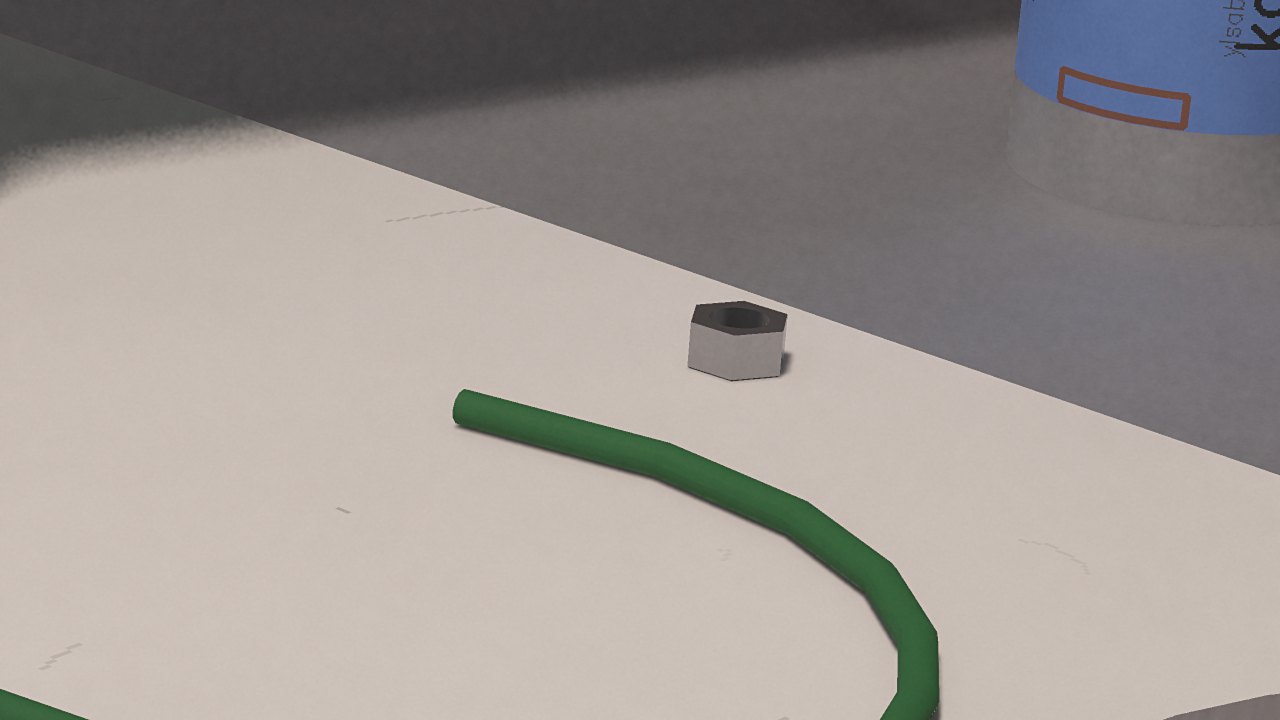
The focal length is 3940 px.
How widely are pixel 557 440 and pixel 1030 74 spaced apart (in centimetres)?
15.7

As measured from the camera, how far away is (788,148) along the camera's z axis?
647mm

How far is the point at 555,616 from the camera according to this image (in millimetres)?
462

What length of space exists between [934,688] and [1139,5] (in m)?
0.201

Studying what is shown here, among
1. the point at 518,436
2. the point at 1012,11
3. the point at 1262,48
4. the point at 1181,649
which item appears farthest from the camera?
the point at 1012,11

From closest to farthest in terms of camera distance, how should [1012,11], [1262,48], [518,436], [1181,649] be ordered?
[1181,649] → [518,436] → [1262,48] → [1012,11]

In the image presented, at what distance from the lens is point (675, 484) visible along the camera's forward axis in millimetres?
501

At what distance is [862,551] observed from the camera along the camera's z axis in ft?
1.558

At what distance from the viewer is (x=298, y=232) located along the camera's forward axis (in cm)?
58.7

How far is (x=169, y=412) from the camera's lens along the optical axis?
515 mm

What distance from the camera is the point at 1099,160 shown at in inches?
24.61

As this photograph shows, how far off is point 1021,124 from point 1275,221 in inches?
1.74

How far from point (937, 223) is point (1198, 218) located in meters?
0.043

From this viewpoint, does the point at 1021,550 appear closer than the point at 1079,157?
Yes

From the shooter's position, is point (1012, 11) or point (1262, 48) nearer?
point (1262, 48)

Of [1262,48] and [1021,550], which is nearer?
[1021,550]

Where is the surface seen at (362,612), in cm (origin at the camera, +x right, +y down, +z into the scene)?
(-3.2, 2.9, 46.0)

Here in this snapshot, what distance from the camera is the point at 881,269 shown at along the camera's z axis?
23.30 inches

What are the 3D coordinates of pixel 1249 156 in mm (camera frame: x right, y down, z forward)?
(96, -32, 620)

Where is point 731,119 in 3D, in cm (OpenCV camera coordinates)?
(1.5, -4.0, 66.0)

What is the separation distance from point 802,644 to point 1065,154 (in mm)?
189

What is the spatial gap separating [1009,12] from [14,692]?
1.147 feet

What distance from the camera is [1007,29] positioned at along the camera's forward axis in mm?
726
